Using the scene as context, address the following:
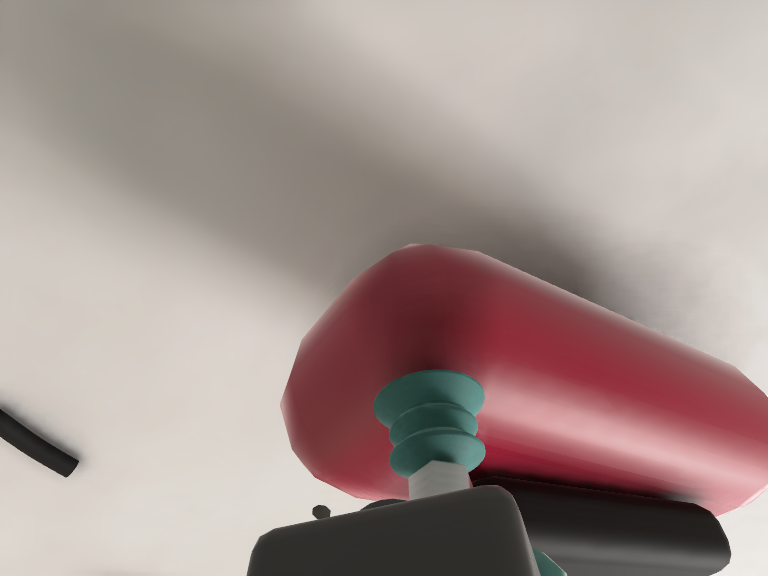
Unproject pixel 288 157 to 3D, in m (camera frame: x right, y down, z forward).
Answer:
(-0.036, -0.050, 0.217)

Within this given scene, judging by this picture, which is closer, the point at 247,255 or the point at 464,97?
the point at 464,97

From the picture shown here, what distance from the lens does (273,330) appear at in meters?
0.261

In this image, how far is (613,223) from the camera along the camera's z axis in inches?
9.13

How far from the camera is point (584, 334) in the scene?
157 millimetres

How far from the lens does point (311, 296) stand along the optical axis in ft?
0.824

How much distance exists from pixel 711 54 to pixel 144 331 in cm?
25.4

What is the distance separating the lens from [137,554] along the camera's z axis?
355mm

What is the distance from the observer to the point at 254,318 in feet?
0.845

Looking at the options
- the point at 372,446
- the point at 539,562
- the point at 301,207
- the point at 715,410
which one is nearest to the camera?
the point at 539,562

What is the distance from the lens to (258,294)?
25.1 cm

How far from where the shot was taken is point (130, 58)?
19.8cm

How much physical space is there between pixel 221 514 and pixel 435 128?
25.5 centimetres

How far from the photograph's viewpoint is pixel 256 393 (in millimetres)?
282

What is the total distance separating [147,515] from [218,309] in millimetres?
161

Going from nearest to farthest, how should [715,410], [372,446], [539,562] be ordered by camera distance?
[539,562], [372,446], [715,410]

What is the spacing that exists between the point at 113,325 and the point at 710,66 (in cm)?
26.3

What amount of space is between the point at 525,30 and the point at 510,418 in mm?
131

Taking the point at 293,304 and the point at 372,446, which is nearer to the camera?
the point at 372,446

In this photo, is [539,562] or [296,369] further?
[296,369]

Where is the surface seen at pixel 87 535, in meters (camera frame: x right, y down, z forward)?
(-0.180, 0.150, 0.345)

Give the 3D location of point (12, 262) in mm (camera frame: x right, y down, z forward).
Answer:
(-158, -11, 242)

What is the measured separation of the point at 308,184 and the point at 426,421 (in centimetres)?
13.3
